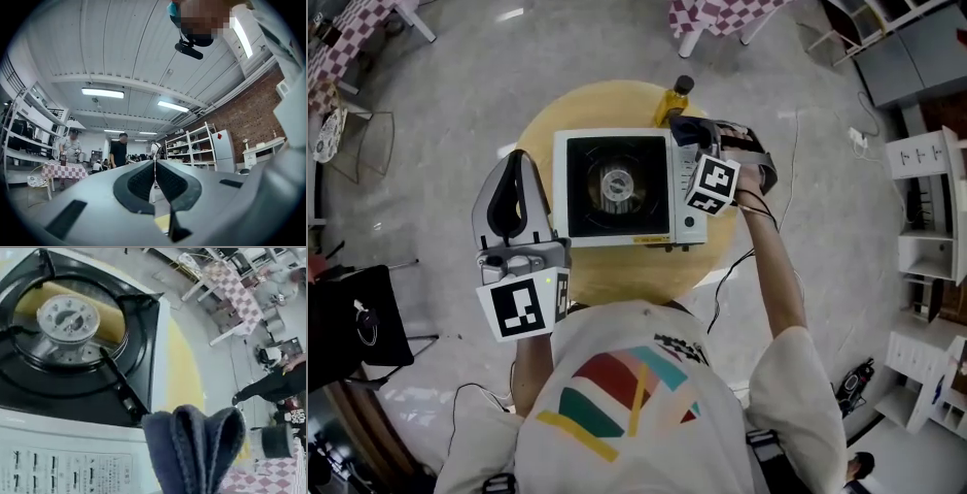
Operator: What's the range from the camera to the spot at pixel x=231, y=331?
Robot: 1.73 m
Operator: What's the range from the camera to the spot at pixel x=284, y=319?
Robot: 4.43 m
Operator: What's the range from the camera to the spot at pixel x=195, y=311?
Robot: 2.16 m
